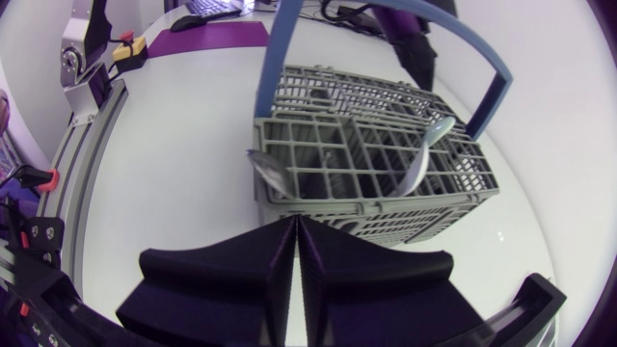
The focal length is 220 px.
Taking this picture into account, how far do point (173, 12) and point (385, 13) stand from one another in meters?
0.99

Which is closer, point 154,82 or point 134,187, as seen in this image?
point 134,187

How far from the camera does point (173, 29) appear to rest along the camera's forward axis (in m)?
0.51

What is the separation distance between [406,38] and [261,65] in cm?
30.9

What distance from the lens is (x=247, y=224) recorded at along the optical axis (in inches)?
8.48

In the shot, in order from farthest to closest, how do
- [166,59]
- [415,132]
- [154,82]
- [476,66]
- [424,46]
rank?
[476,66]
[166,59]
[154,82]
[424,46]
[415,132]

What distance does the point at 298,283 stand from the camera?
0.607 feet

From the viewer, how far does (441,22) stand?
0.10m

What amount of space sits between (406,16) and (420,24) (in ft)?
0.07

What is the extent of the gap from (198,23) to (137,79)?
1.079 feet

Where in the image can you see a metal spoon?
(423,158)

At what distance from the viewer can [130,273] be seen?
0.15 meters

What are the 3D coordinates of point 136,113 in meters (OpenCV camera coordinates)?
(-0.271, -0.082, 0.284)

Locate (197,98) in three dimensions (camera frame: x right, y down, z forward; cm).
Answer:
(-17.0, -10.6, 32.6)

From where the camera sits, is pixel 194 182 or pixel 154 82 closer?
pixel 194 182

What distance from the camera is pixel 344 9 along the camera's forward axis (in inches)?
33.60

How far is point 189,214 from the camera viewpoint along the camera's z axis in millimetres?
208

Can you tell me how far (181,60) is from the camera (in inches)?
15.90
